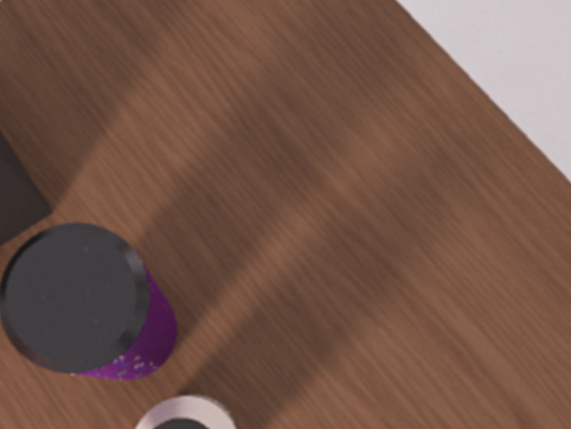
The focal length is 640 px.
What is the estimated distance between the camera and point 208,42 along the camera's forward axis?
38.6 cm

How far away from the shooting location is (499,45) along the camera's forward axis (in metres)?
1.426

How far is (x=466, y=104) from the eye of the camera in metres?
0.389

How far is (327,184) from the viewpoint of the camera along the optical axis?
0.369 metres

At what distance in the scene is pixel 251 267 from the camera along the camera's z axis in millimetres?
352

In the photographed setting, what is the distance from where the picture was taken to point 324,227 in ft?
1.187

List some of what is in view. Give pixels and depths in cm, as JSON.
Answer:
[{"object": "can", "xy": [85, 305], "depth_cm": 20.7}]

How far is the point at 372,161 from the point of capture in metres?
0.375
